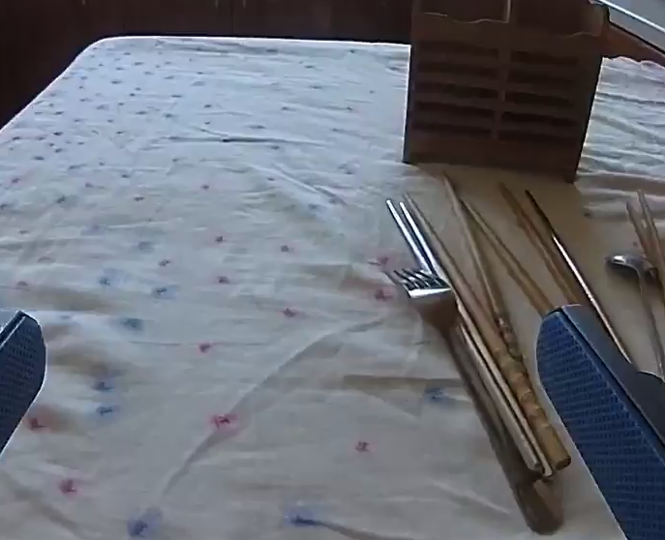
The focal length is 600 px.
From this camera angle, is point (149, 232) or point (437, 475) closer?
point (437, 475)

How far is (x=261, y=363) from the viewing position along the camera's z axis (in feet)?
0.89

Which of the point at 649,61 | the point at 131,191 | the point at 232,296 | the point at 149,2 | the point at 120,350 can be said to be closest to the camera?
the point at 120,350

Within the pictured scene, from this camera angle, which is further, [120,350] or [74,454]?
[120,350]

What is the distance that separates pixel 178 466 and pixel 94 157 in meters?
0.28

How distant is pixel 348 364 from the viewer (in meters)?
0.27

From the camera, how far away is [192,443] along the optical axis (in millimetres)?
229

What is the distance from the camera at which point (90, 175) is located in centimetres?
39.1

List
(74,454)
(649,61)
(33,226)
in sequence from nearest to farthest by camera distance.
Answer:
(74,454)
(33,226)
(649,61)

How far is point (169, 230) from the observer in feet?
1.14

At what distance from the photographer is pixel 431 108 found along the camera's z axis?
0.42 meters

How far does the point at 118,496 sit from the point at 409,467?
110mm

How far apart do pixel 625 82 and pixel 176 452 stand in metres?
0.68

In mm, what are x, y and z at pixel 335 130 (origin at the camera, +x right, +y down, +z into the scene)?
(3, -117, 492)

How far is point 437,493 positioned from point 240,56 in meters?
0.55

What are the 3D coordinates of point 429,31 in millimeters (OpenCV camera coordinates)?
(70, -164, 390)

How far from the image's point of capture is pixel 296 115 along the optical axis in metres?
0.51

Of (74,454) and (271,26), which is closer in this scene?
(74,454)

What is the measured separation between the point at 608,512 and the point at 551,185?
0.924 feet

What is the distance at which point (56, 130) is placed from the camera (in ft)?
1.48

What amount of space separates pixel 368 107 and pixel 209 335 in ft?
1.06

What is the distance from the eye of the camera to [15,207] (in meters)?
0.35

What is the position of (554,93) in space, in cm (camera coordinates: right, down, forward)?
(16.4, -12.2, 40.2)
